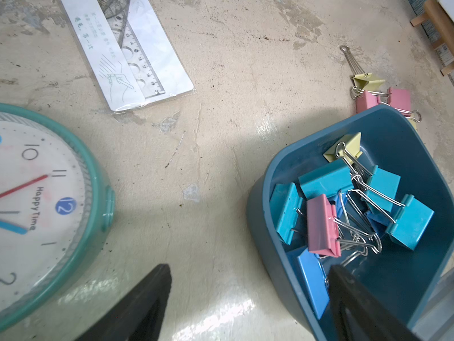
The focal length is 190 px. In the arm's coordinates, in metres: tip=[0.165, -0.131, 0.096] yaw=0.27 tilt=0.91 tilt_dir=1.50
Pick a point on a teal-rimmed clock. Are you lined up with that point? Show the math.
Teal-rimmed clock: pixel (32, 192)
Where the gripper would land, going straight down: (219, 263)
Gap right in the picture ≈ -0.119 m
Gap up in the picture ≈ 0.040 m
Picture right, in the arm's axes = (cos(yaw), sin(yaw)) = (cos(0.27), sin(0.27)) = (0.964, 0.267)
Picture up, in the arm's axes = (-sin(yaw), cos(yaw)) = (-0.267, 0.964)
Move = gap right · picture right + gap up · picture up = -0.119 · (0.964, 0.267) + 0.040 · (-0.267, 0.964) = (-0.125, 0.007) m
New position = tip + move = (0.165, -0.131) + (-0.125, 0.007) = (0.040, -0.124) m
Length of the move = √((-0.125)² + 0.007²) = 0.125 m
Lined up (within 0.02 m)? 0.125 ≥ 0.02, so no
